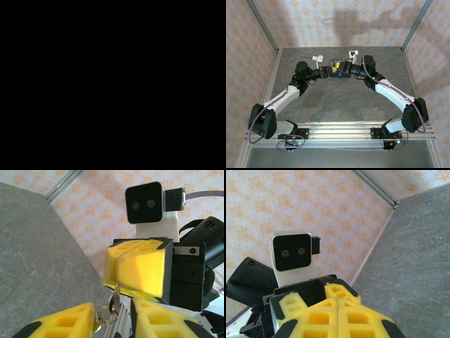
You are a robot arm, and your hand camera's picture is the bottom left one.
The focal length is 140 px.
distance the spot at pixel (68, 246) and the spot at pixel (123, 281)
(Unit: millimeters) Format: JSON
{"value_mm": 609}
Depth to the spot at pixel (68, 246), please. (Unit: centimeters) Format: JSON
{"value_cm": 65.5}
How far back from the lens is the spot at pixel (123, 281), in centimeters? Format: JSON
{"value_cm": 8.5}
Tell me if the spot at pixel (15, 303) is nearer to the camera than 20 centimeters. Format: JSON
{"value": false}
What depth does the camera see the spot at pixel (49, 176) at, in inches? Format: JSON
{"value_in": 25.7}
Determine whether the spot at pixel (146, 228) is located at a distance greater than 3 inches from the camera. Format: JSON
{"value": true}
